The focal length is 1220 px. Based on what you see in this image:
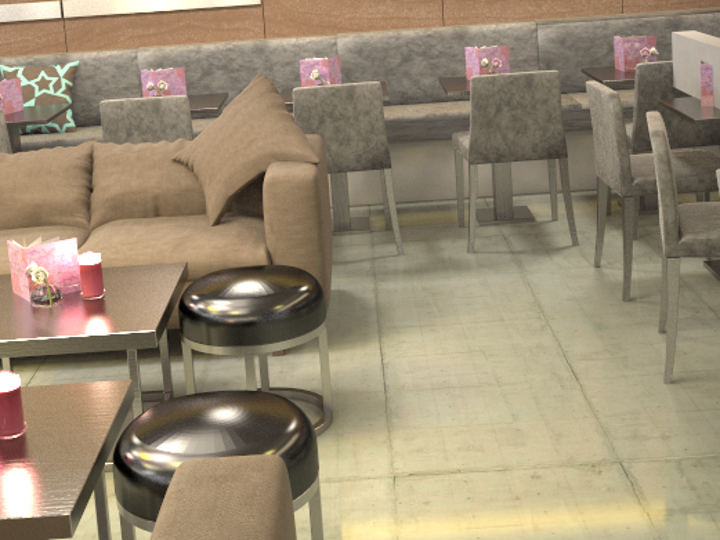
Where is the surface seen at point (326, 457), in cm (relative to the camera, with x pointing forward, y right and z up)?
(341, -9, -50)

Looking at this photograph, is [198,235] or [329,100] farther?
[329,100]

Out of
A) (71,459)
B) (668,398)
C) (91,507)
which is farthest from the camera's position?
(668,398)

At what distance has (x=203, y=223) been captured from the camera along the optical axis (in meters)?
4.37

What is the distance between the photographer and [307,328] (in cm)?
345

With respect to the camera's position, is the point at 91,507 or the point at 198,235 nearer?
the point at 91,507

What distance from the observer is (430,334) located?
4300mm

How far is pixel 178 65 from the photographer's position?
249 inches

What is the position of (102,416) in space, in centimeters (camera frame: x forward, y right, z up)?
(269, -55, -31)

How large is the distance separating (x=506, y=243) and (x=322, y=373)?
195 centimetres

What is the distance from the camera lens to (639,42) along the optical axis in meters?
5.62

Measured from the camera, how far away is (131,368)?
333 cm

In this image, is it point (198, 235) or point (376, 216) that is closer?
point (198, 235)

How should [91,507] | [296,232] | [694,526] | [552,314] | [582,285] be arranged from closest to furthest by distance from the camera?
1. [694,526]
2. [91,507]
3. [296,232]
4. [552,314]
5. [582,285]

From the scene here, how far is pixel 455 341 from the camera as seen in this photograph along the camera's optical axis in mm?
4215

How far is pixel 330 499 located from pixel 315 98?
230cm

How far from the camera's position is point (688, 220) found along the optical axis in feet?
12.4

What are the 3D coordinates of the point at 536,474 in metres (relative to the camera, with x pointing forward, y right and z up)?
(3.23, 0.45, -0.52)

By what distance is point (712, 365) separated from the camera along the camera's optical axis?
386cm

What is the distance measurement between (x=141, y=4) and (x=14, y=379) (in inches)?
164

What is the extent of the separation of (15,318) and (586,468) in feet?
5.20

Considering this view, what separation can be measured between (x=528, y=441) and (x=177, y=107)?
2.36m

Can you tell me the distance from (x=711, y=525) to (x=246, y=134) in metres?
2.10
